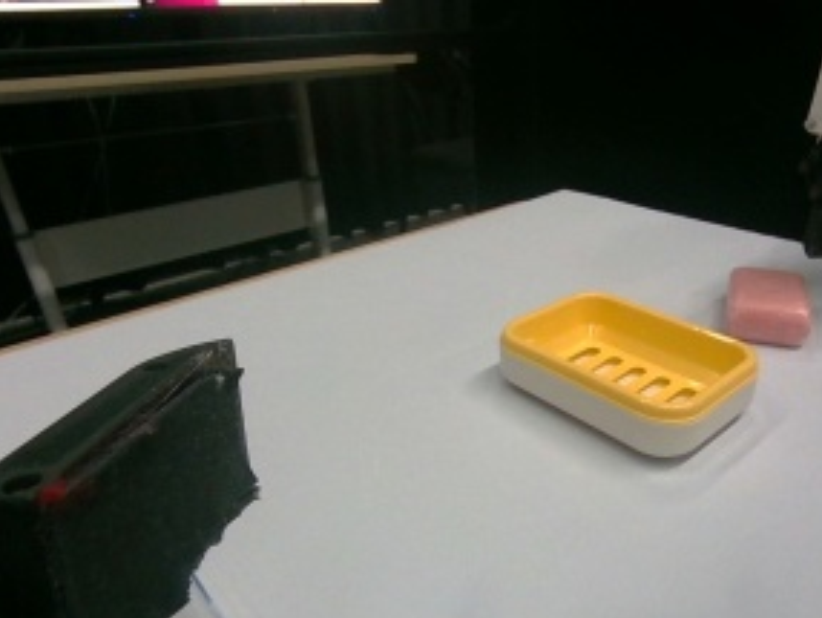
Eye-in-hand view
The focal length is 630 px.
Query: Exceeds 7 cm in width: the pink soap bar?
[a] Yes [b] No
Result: b
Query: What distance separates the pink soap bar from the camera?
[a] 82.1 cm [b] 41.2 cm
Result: b
